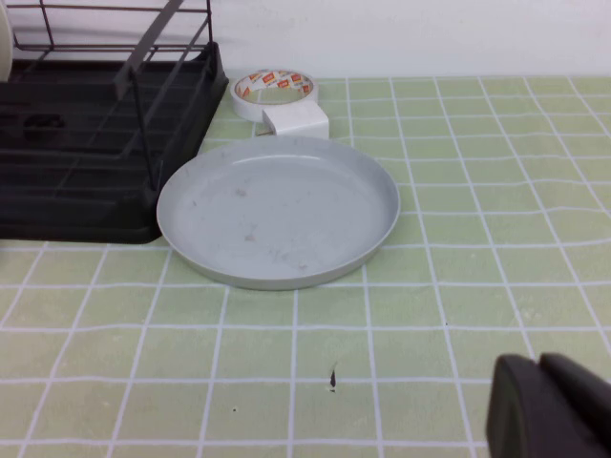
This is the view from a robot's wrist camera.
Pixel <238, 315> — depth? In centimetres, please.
about 39.1 cm

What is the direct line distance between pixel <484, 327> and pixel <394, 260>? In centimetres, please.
about 8.3 cm

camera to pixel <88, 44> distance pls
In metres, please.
about 0.683 m

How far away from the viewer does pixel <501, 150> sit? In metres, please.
about 0.546 m

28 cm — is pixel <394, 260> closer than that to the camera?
no

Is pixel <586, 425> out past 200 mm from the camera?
no

